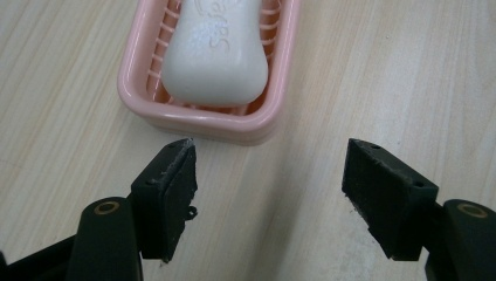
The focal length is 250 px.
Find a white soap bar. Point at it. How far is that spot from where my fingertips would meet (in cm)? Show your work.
Where the fingertips would meet: at (269, 157), depth ≈ 11.4 cm
White soap bar: at (214, 66), depth ≈ 11.0 cm
Forward = object depth − fingertip depth = 11.0 − 11.4 = -0.4 cm
Right of the fingertips ≈ -2.4 cm
Down from the fingertips ≈ -4.0 cm
Total distance = √(forward² + right² + down²) = √((-0.4)² + (-2.4)² + (-4.0)²) = 4.7 cm
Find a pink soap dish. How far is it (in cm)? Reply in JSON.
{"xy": [241, 125], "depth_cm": 11.9}
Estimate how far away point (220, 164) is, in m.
0.15
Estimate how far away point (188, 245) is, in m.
0.14
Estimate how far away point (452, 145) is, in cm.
14.3
